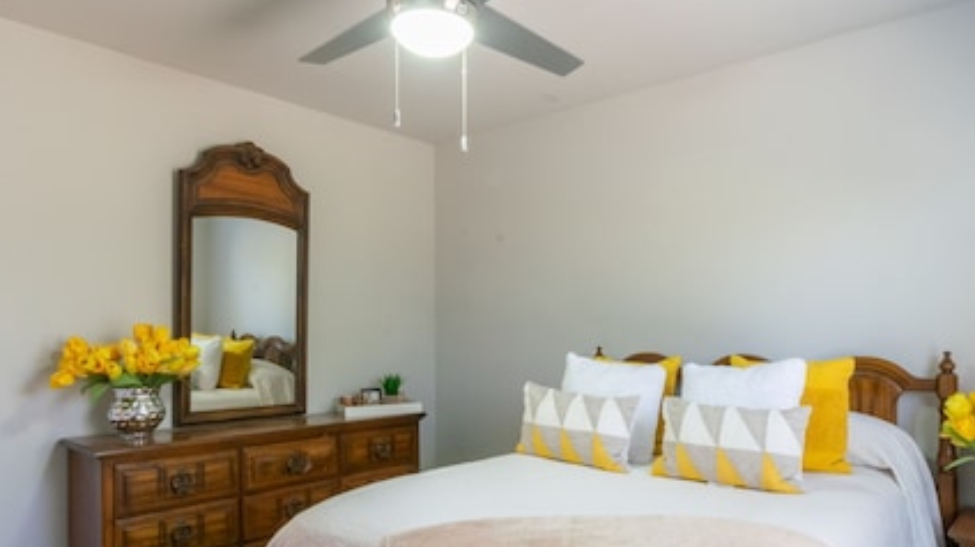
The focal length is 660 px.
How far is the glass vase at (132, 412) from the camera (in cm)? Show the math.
Edges: (106, 415), (166, 415)
Physical size ≈ 24.9 cm
Size in the image = 166 − 106 = 60 px
Distance = focal length × physical size ÷ size in the image = 660 × 24.9 ÷ 60 = 273.9 cm
